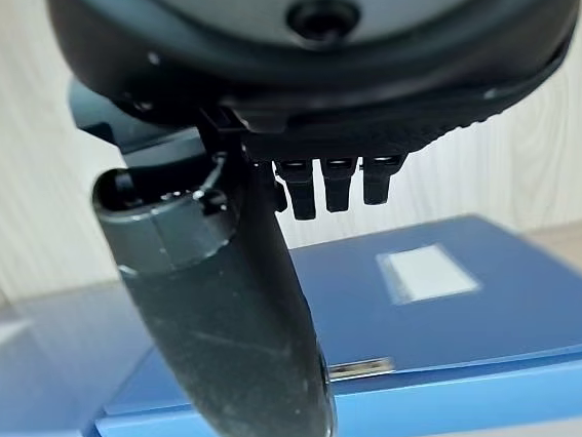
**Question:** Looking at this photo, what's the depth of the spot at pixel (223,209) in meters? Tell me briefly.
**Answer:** I'd estimate 0.056 m.

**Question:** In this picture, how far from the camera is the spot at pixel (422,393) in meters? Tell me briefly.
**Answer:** Close to 0.146 m.

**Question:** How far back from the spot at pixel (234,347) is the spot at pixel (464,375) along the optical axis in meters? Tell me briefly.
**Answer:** That's about 0.078 m.

